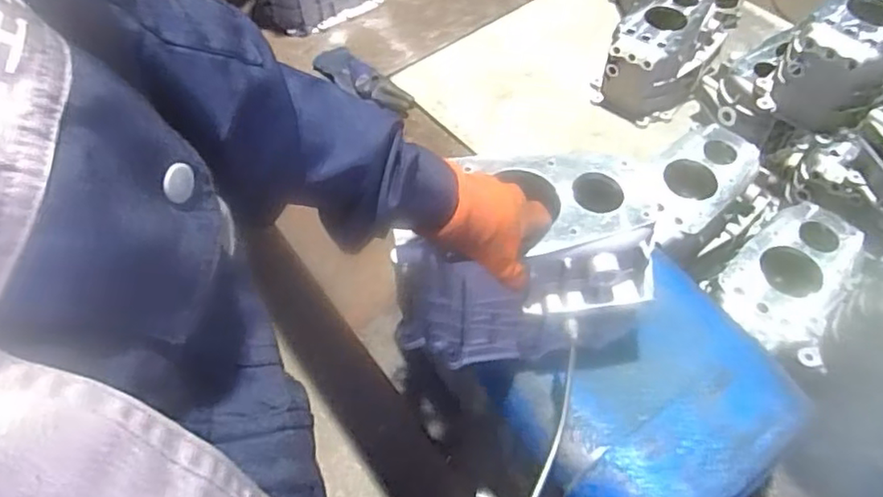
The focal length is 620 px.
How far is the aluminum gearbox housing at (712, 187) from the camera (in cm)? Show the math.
Endpoints: (710, 124), (711, 256)
Actual span ~ 20.3 cm
Span in pixels = sqrt((711 - 710)**2 + (256 - 124)**2) = 132 px
Distance = focal length * actual span / span in pixels = 620 * 20.3 / 132 = 95.3 cm
